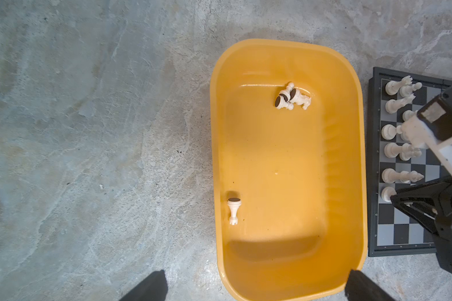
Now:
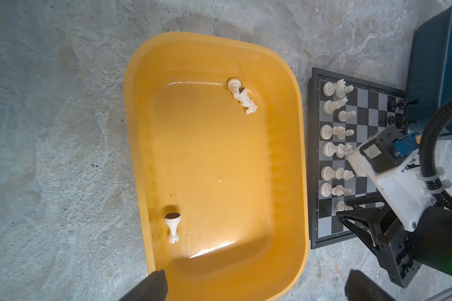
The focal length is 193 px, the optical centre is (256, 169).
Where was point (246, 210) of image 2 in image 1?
[300, 205]
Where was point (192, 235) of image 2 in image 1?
[248, 221]
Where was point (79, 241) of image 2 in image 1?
[163, 211]
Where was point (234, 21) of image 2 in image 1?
[295, 31]
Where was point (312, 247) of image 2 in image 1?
[370, 254]
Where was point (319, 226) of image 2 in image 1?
[378, 232]
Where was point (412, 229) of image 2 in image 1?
moved
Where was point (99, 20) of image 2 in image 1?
[192, 40]
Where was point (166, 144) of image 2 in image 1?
[233, 137]
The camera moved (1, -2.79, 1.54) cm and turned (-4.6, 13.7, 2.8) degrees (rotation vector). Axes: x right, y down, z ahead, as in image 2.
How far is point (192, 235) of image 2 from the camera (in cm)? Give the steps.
Same point in image 1: (248, 221)
Lens distortion: small, but non-square pixels can throw off triangulation
Depth: about 22.8 cm
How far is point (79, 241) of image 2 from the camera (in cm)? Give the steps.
Same point in image 1: (163, 211)
Lens distortion: small, but non-square pixels can throw off triangulation
Depth: about 18.3 cm
